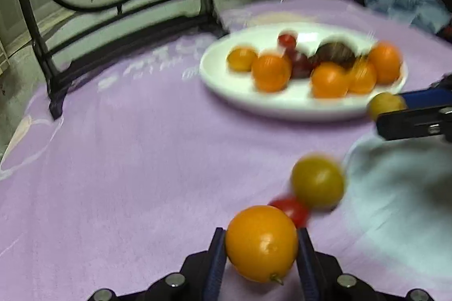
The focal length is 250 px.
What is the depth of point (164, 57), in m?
0.372
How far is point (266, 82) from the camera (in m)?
0.242
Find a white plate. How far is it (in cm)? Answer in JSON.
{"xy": [294, 103], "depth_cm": 19.6}
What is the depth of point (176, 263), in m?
0.148
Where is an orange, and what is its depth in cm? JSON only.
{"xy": [260, 239], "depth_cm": 10.2}
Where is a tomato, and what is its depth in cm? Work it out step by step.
Position in the image: (294, 210)
Edges: (278, 198), (307, 222)
Apparent size = √((307 - 278)² + (222 - 198)²) = 38 px
Physical size ≈ 2.4 cm
Depth = focal length · physical size / apparent size = 250 · 2.4 / 38 = 15.8 cm
